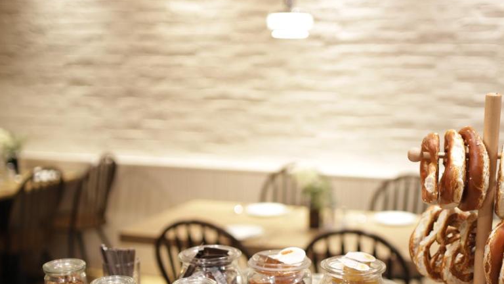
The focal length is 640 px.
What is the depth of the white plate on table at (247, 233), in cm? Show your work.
Opposite edges: (226, 230), (264, 230)
Real span ≈ 18.3 cm
Apparent span = 264 − 226 = 38 px
Distance from the camera = focal length × real span / apparent span = 640 × 18.3 / 38 = 308.2 cm
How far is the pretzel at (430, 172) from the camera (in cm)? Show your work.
Opposite edges: (430, 132), (429, 203)
Real span ≈ 13.4 cm
Apparent span = √((430 − 429)² + (203 − 132)²) = 71 px
Distance from the camera = focal length × real span / apparent span = 640 × 13.4 / 71 = 120.8 cm
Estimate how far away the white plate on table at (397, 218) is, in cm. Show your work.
Opposite edges: (373, 218), (416, 218)
Real span ≈ 23.8 cm
Apparent span = 416 − 373 = 43 px
Distance from the camera = focal length × real span / apparent span = 640 × 23.8 / 43 = 354.2 cm
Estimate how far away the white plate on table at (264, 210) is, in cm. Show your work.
Opposite edges: (245, 210), (288, 210)
Real span ≈ 24.2 cm
Apparent span = 288 − 245 = 43 px
Distance from the camera = focal length × real span / apparent span = 640 × 24.2 / 43 = 360.2 cm
